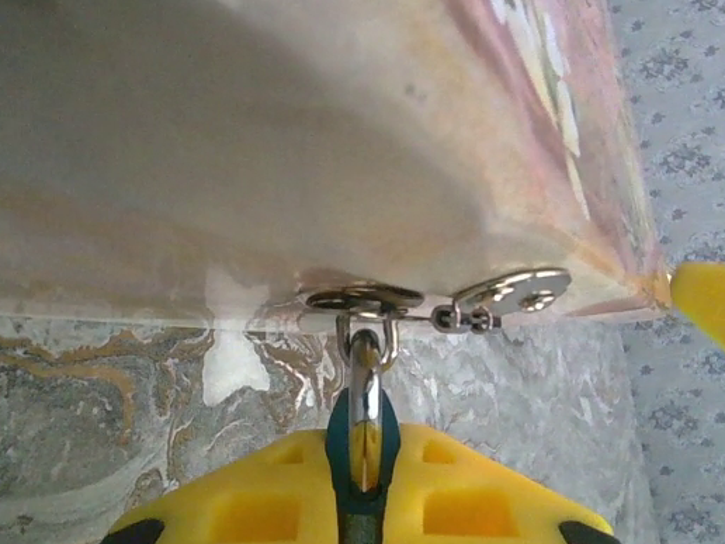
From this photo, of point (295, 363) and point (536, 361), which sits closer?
point (295, 363)

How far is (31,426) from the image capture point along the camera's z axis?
0.295 feet

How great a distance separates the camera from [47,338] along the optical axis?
0.309 ft

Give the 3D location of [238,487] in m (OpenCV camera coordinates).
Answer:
(-0.016, 0.028, 0.072)

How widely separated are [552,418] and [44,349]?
0.314 meters

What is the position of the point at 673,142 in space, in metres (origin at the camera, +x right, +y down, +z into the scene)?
(0.363, -0.151, 0.641)

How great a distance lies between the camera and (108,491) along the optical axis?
0.326ft

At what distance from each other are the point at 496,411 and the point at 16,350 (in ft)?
0.725

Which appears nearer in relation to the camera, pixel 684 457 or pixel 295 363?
pixel 295 363

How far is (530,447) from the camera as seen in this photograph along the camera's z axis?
299mm

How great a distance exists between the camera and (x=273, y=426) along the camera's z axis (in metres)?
0.138

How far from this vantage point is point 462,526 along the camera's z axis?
0.238 ft

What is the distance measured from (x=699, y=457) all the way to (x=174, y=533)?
2.361 feet

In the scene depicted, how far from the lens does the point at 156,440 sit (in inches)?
4.30

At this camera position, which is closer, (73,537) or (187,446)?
(73,537)

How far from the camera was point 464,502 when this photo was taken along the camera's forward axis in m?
0.072

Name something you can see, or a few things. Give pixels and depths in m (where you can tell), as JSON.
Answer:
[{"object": "padlock", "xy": [363, 428], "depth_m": 0.079}, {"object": "small round silver plate", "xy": [513, 291]}, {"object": "counter", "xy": [63, 397], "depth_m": 0.095}, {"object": "silver hasp", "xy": [366, 298]}]
